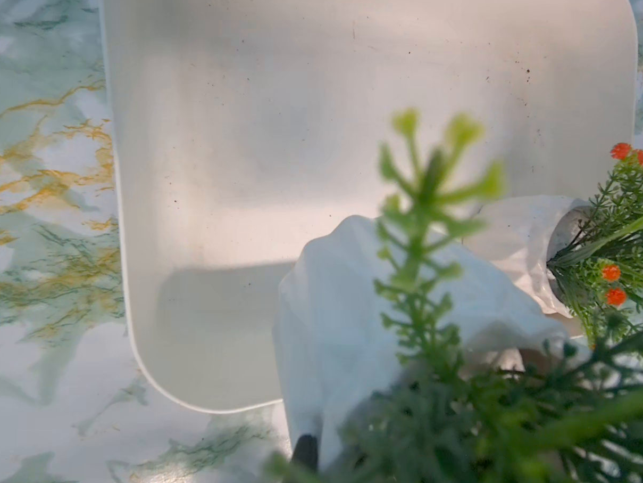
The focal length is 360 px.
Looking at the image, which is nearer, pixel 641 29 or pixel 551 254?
pixel 551 254

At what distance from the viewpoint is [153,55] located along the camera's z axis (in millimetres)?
234

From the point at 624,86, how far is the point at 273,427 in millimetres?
383

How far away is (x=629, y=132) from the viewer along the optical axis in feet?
0.955

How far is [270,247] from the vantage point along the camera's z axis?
0.265 meters

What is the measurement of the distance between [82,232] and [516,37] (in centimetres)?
37.5

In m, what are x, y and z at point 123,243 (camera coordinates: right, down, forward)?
(-0.091, 0.001, 0.164)

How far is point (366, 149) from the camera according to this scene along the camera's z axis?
287 millimetres

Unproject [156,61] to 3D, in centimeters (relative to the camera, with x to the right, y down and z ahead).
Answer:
(-10.7, -10.9, 23.5)

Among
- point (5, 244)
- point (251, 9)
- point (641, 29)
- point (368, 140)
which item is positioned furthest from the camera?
point (641, 29)

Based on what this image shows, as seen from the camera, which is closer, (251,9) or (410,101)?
(251,9)

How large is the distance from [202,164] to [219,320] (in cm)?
10.2

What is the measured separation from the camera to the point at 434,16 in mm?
291

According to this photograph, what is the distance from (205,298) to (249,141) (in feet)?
0.355

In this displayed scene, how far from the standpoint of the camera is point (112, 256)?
23.4 centimetres

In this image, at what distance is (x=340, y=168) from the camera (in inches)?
11.03

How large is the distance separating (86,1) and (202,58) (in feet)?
0.233

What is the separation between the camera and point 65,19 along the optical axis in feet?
0.722

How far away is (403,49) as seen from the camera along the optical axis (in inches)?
11.54

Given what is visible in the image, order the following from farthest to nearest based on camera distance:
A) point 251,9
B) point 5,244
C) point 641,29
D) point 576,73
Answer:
point 641,29 > point 576,73 > point 251,9 > point 5,244

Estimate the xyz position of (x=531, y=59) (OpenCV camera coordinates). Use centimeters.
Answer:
(19.5, -15.8, 33.6)

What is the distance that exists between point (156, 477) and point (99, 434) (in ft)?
0.165

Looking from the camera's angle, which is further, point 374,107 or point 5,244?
point 374,107
